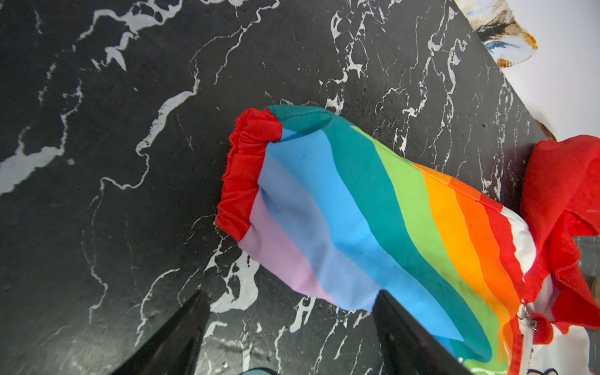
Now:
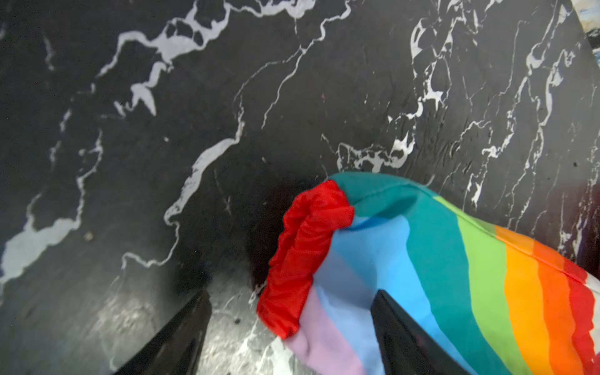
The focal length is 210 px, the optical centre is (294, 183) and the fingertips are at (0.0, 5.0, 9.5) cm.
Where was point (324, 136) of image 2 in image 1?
[267, 93]
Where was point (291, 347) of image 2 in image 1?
[246, 247]
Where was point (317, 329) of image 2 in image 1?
[265, 226]
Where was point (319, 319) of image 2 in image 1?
[266, 218]
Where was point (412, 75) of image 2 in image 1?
[335, 51]
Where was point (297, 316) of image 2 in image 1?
[247, 215]
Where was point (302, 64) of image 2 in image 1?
[244, 39]
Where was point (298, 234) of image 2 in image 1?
[239, 142]
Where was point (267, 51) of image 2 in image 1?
[215, 28]
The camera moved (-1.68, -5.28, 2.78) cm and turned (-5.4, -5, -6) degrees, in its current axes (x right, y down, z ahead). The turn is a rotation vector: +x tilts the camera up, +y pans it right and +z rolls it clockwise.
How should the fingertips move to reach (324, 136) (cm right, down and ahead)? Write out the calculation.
Match in image 1: (267, 93)
Lens distortion: small
Without the rotation = (267, 93) rotated by (5.4, 5, 6) degrees = (296, 68)
Parallax in y = 68 - 136 = -68 px
Pixels from centre = 68 - 183 = -115 px
Depth = (focal length * move down - pixels from centre * move ahead) / parallax = (210 * (-5.28) - (-115) * 2.78) / (-68) = (-1108.8 - (-319.7)) / (-68) = -789.1 / (-68) = 11.6 cm
Right of the camera ≈ 1.6 cm
Down from the camera ≈ -2.4 cm
Offset = (right, down, depth) - fingertips = (1.6, -2.4, 11.6) - (0.0, 5.0, 9.5) = (1.6, -7.4, 2.1) cm
Between the fingers? no
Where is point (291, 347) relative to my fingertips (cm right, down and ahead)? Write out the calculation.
Match in image 1: (246, 247)
Lens distortion: small
Without the rotation = (246, 247) rotated by (5.4, 5, 6) degrees = (261, 221)
Parallax in y = 221 - 347 = -126 px
Pixels from centre = 221 - 183 = 38 px
Depth = (focal length * move down - pixels from centre * move ahead) / parallax = (210 * (-5.28) - 38 * 2.78) / (-126) = (-1108.8 - 105.64) / (-126) = -1214.44 / (-126) = 9.6 cm
Right of the camera ≈ -0.1 cm
Down from the camera ≈ 7.0 cm
Offset = (right, down, depth) - fingertips = (-0.1, 7.0, 9.6) - (0.0, 5.0, 9.5) = (-0.1, 2.0, 0.1) cm
Between the fingers? no
